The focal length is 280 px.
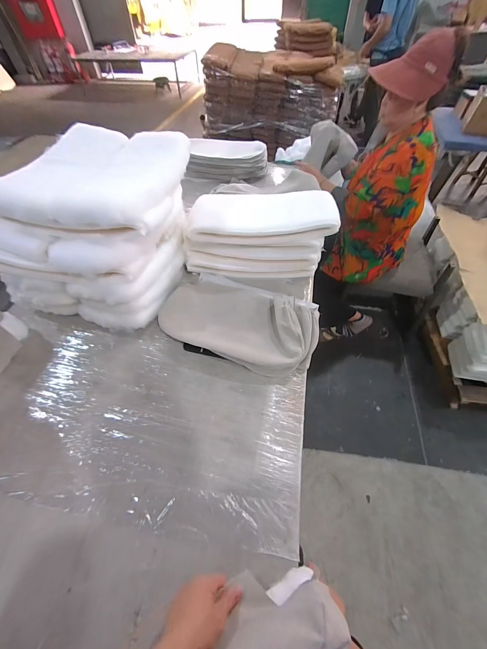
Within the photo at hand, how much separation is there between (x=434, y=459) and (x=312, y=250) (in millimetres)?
1172

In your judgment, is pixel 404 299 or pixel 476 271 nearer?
pixel 476 271

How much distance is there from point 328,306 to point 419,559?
3.983 feet

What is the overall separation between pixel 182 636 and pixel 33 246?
852 mm

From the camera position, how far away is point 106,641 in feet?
1.526

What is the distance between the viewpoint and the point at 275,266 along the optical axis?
95.2 cm

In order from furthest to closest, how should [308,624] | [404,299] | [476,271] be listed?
[404,299], [476,271], [308,624]

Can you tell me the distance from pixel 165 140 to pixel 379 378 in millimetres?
1526

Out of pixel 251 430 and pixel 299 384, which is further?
pixel 299 384

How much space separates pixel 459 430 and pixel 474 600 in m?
0.644

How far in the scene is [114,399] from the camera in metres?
0.742

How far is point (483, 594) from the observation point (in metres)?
1.015

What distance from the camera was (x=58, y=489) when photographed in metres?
0.608

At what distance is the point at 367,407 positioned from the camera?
1465mm

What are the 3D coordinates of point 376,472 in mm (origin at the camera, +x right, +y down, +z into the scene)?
(617, 686, 1276)

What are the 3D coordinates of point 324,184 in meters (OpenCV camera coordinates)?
(0.359, -0.626, 1.224)

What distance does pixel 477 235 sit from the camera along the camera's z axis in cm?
160.3

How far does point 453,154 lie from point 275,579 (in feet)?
8.091

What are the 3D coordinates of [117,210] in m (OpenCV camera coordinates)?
(-0.286, -0.259, 0.623)

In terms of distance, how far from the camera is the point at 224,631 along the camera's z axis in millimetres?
417

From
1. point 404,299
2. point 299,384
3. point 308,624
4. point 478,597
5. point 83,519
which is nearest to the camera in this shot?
point 308,624

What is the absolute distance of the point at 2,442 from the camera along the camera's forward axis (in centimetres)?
67.7

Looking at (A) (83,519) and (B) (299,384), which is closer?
(A) (83,519)
